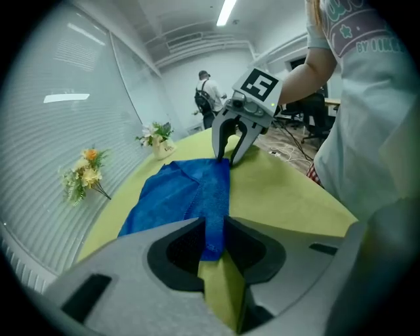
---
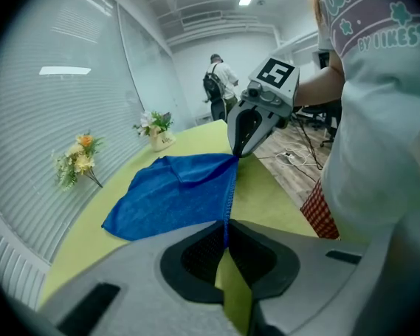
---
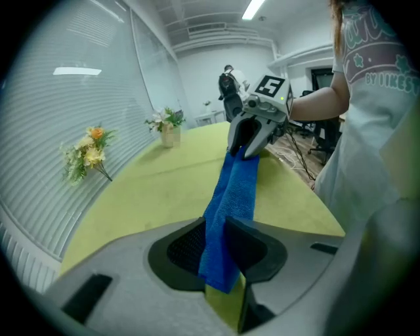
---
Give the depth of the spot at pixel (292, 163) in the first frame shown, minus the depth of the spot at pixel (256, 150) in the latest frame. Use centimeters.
101.8 centimeters

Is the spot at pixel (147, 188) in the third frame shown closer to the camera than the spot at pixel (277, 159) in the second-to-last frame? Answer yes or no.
yes

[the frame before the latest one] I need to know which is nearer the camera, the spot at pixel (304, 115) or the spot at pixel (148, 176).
the spot at pixel (148, 176)

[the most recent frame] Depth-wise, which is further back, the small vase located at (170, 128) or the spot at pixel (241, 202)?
the small vase located at (170, 128)

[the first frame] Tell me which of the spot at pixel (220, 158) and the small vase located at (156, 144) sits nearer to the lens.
the spot at pixel (220, 158)

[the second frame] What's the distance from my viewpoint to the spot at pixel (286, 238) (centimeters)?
roughly 5.9 centimeters

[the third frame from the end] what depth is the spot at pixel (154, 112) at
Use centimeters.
roughly 110.1 centimeters

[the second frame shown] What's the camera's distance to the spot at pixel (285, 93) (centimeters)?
roughly 13.2 centimeters

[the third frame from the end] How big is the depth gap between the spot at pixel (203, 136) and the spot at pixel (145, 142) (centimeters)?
roughly 15.6 centimeters

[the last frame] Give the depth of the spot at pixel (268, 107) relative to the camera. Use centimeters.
roughly 16.9 centimeters

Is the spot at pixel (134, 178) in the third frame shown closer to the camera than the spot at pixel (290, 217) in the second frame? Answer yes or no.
no

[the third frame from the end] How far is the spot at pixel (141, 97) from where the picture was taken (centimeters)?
roughly 82.3 centimeters

